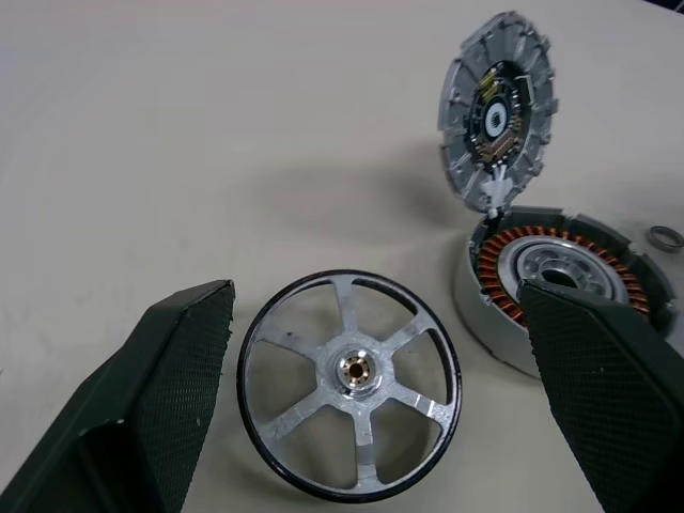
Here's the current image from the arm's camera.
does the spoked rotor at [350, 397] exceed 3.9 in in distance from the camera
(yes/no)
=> yes
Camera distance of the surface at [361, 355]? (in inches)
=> 5.8
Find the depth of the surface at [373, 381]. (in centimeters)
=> 14.3
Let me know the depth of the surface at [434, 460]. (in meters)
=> 0.132
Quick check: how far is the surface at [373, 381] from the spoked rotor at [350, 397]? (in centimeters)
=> 1.0
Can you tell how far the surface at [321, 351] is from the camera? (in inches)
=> 5.8
